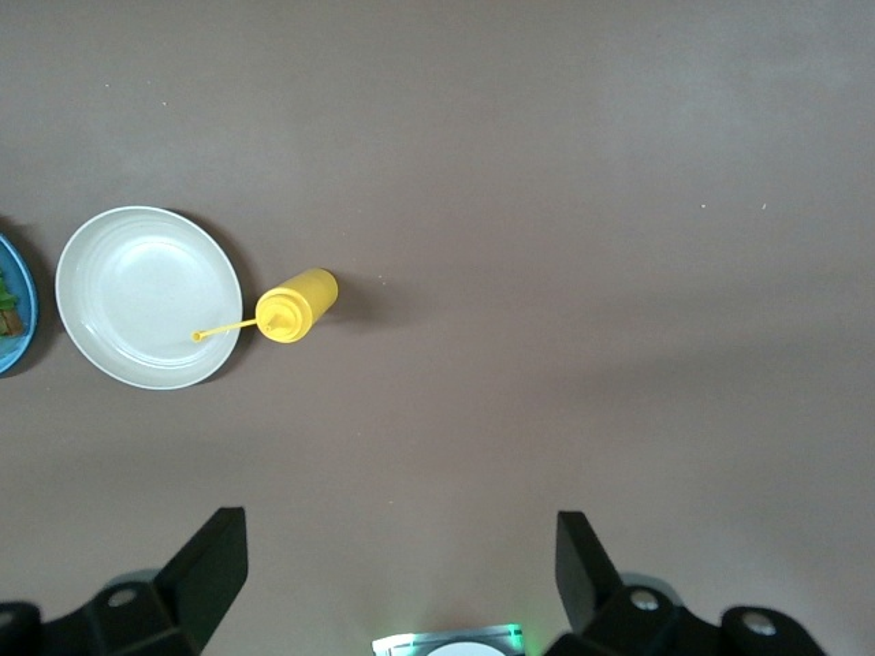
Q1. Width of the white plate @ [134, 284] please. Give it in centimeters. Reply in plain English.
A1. To fit around the white plate @ [134, 284], the fingers should spread 19.6 centimetres.

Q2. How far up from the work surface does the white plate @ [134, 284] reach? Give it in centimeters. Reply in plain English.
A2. The white plate @ [134, 284] rises 2.2 centimetres from the work surface.

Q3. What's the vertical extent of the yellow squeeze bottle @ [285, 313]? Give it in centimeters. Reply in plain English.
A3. The yellow squeeze bottle @ [285, 313] rises 15.9 centimetres from the work surface.

